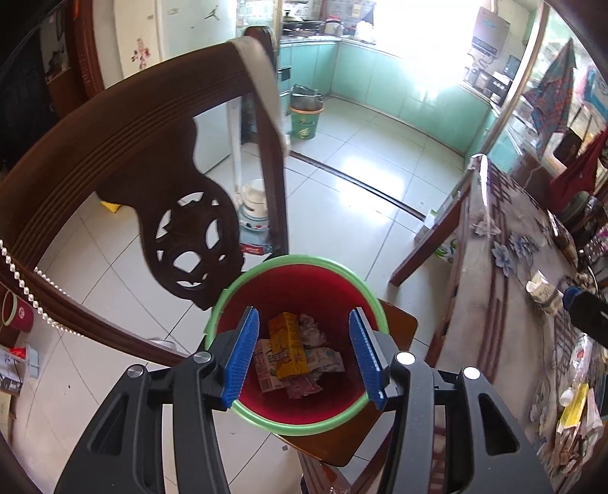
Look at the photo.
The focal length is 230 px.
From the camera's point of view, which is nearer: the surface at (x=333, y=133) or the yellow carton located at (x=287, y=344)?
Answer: the yellow carton located at (x=287, y=344)
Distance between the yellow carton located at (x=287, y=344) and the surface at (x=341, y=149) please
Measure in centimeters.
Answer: 156.4 cm
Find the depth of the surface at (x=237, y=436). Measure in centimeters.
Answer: 67.4 cm
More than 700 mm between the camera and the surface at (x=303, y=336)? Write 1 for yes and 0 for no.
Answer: 0
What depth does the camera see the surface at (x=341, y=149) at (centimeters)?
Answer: 162.0 cm
